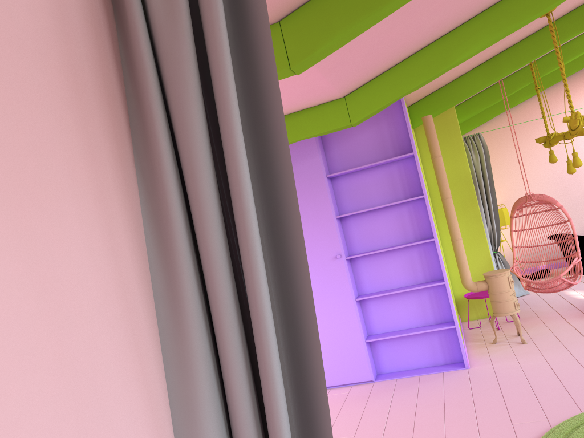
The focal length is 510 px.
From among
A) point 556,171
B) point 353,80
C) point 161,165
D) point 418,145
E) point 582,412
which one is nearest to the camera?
point 161,165

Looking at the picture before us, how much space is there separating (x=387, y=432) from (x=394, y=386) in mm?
1110

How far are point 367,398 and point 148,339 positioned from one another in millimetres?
4467

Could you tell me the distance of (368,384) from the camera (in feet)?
18.2

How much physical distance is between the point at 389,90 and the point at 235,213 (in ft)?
12.9

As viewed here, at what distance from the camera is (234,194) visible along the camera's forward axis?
3.36 feet

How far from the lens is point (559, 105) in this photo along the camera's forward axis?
9.85m

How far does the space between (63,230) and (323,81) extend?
351 cm

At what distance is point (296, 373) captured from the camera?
1.14 m

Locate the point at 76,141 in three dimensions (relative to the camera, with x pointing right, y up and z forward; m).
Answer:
(-0.41, 0.16, 0.97)

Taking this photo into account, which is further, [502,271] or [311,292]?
[502,271]

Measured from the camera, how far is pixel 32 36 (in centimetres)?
92

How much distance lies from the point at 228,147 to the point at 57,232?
36cm

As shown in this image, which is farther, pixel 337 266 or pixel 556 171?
pixel 556 171

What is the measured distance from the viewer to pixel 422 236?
18.4ft

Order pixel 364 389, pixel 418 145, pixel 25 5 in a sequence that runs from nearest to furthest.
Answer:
pixel 25 5 → pixel 364 389 → pixel 418 145

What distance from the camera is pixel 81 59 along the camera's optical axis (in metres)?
1.04

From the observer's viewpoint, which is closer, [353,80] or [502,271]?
[353,80]

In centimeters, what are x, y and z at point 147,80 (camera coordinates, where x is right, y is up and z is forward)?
(-31, 31, 109)

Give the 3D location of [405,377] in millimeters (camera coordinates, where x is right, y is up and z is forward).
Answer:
(1227, -1652, 5481)

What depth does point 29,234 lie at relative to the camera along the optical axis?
80cm

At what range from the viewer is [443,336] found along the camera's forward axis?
558cm

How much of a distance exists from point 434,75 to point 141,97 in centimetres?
390
